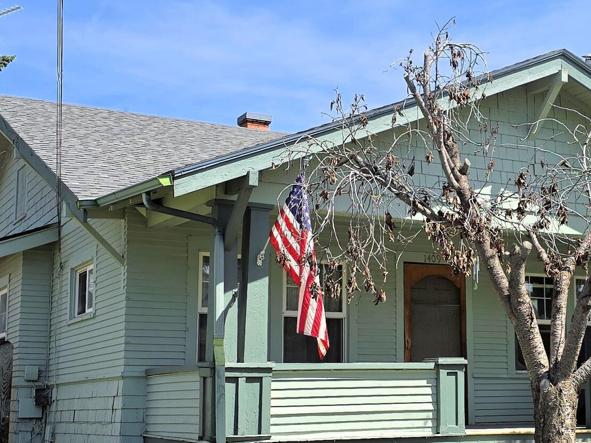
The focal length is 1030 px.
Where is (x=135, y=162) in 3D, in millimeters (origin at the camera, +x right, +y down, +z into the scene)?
(-2189, -814, 15034)

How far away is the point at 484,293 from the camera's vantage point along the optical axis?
15329 mm

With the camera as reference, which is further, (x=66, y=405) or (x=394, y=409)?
(x=66, y=405)

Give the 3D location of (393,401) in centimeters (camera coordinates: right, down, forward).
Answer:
(117, 215, 1211)

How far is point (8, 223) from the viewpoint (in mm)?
19207

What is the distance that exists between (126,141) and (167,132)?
1.26 m

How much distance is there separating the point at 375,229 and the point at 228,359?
9.67ft

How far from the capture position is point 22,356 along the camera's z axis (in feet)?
54.3

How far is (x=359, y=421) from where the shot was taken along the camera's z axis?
11.9 metres

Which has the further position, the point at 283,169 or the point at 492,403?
the point at 492,403

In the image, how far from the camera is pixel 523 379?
15.3 meters

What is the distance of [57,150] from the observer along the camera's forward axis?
566 inches

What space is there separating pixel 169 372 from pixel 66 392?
12.4ft

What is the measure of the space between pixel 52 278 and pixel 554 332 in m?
9.30

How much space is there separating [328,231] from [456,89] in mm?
3996

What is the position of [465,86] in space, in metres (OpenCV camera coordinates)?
(1.83, -1.46, 11.01)

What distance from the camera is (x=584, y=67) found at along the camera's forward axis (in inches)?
539

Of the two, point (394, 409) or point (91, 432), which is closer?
point (394, 409)

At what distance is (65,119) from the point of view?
17.5 metres

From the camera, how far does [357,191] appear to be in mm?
11028

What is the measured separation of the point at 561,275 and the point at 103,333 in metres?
6.57
